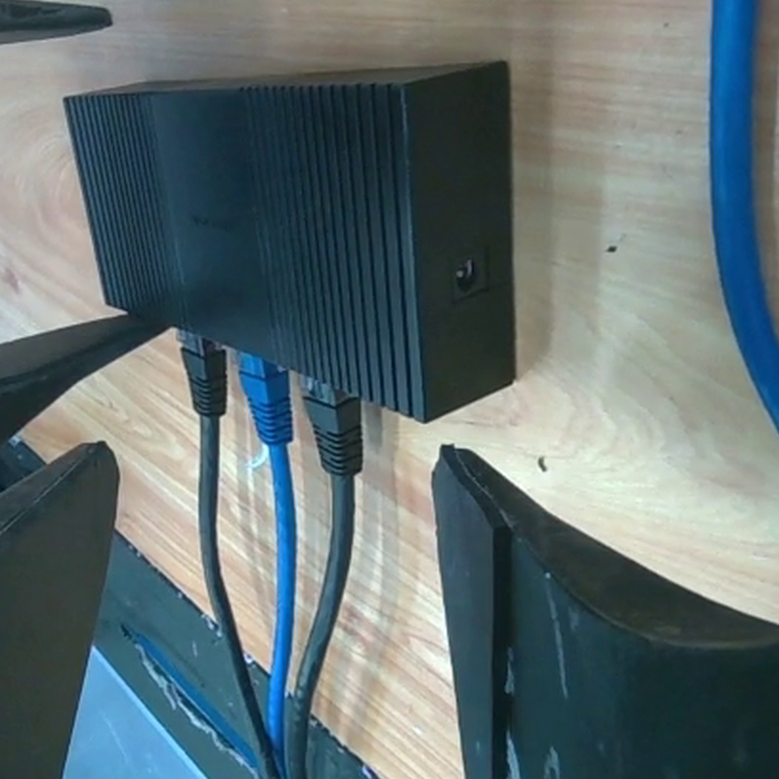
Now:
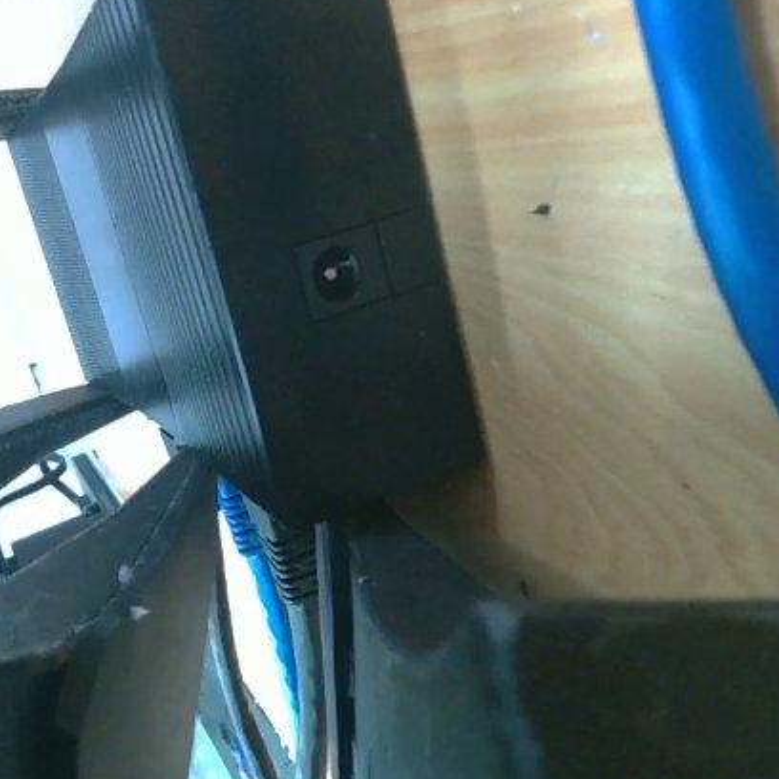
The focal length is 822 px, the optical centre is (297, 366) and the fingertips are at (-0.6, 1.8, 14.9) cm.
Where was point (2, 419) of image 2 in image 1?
[29, 351]
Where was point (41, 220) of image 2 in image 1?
[101, 165]
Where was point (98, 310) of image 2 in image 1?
[168, 255]
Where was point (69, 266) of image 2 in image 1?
[131, 211]
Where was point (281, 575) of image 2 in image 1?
[336, 458]
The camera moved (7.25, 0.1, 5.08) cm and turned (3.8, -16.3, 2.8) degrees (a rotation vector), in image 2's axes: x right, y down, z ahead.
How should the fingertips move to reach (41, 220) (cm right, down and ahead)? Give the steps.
Match in image 1: (101, 165)
Lens distortion: small
Without the rotation = (101, 165) rotated by (-3.8, 16.3, -2.8) degrees = (332, 231)
Disparity in x = 332 - 41 = 291 px
Pixels from centre = 332 - 297 = 35 px
Depth = (focal length · move right - pixels from centre · move ahead) / disparity = (822 · 7.25 - 35 · 5.08) / 291 = (5959.5 - 177.8) / 291 = 5781.7 / 291 = 19.9 cm
Right of the camera = (x - centre x) · depth / focal length = (41 - 297) · 19.9 / 822 = -6.2 cm
Down from the camera = (y - centre y) · depth / focal length = (220 - 366) · 19.9 / 822 = -3.5 cm
Offset = (right, down, depth) - fingertips = (-6.2, -3.5, 19.9) - (-0.6, 1.8, 14.9) = (-5.6, -5.3, 5.0) cm
Between the fingers? no
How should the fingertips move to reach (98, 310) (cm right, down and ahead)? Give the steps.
Match in image 1: (168, 255)
Lens distortion: small
Without the rotation = (168, 255) rotated by (-3.8, 16.3, -2.8) degrees = (400, 311)
Disparity in x = 400 - 98 = 302 px
Pixels from centre = 400 - 297 = 103 px
Depth = (focal length · move right - pixels from centre · move ahead) / disparity = (822 · 7.25 - 103 · 5.08) / 302 = (5959.5 - 523.24) / 302 = 5436.26 / 302 = 18.0 cm
Right of the camera = (x - centre x) · depth / focal length = (98 - 297) · 18.0 / 822 = -4.4 cm
Down from the camera = (y - centre y) · depth / focal length = (310 - 366) · 18.0 / 822 = -1.2 cm
Offset = (right, down, depth) - fingertips = (-4.4, -1.2, 18.0) - (-0.6, 1.8, 14.9) = (-3.8, -3.0, 3.1) cm
Between the fingers? no
